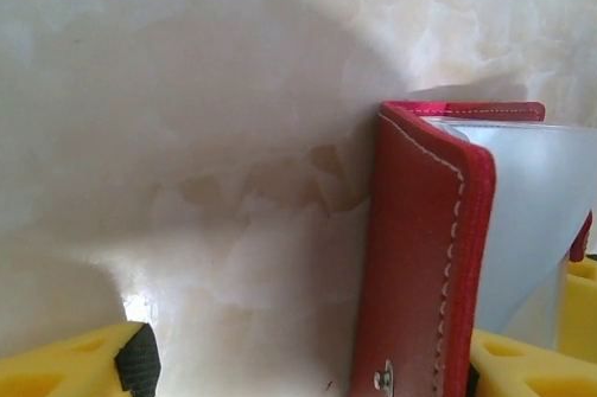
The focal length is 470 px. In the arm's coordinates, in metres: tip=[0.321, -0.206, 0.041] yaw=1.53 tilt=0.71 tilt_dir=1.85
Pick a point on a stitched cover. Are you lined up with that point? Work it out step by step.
Stitched cover: pixel (412, 281)
Spot straight below the gripper: (224, 295)
Error right in the picture ≈ 0.024 m
Error up in the picture ≈ 0.010 m
Picture right, in the arm's axes = (cos(yaw), sin(yaw)) = (cos(1.53), sin(1.53)) = (0.041, 0.999)
Picture up, in the arm's axes = (-sin(yaw), cos(yaw)) = (-0.999, 0.041)
Move = error right × picture right + error up × picture up = 0.024 × (0.041, 0.999) + 0.010 × (-0.999, 0.041) = (-0.009, 0.024) m
Goal = tip + move = (0.321, -0.206) + (-0.009, 0.024) = (0.312, -0.182) m
Length of the move = √((-0.009)² + 0.024²) = 0.026 m
Lined up (within 0.02 m)? 0.026 ≥ 0.02, so no
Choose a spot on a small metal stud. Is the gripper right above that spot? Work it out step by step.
Small metal stud: pixel (385, 377)
Spot straight below the gripper: (224, 295)
Error right in the picture ≈ 0.028 m
Error up in the picture ≈ -0.020 m
Picture right, in the arm's axes = (cos(yaw), sin(yaw)) = (cos(1.53), sin(1.53)) = (0.041, 0.999)
Picture up, in the arm's axes = (-sin(yaw), cos(yaw)) = (-0.999, 0.041)
Move = error right × picture right + error up × picture up = 0.028 × (0.041, 0.999) + (-0.020) × (-0.999, 0.041) = (0.021, 0.027) m
Goal = tip + move = (0.321, -0.206) + (0.021, 0.027) = (0.342, -0.179) m
Length of the move = √(0.021² + 0.027²) = 0.034 m
Lined up (within 0.02 m)? 0.034 ≥ 0.02, so no
